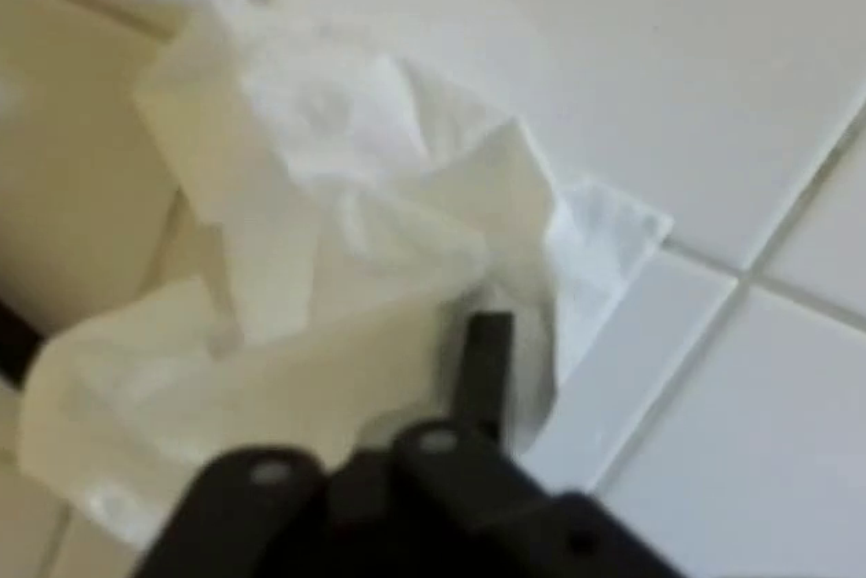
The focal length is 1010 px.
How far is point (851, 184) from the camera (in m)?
0.206
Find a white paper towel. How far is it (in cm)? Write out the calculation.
Pixel: (395, 213)
Endpoints: (151, 539), (452, 84)
Span in the image = √((452 − 151)² + (539 − 84)²) = 546 px
Physical span ≈ 9.6 cm
Depth = focal length × physical span / span in the image = 1010 × 9.6 / 546 = 17.8 cm
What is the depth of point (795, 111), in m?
0.197
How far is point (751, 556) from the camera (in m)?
0.259
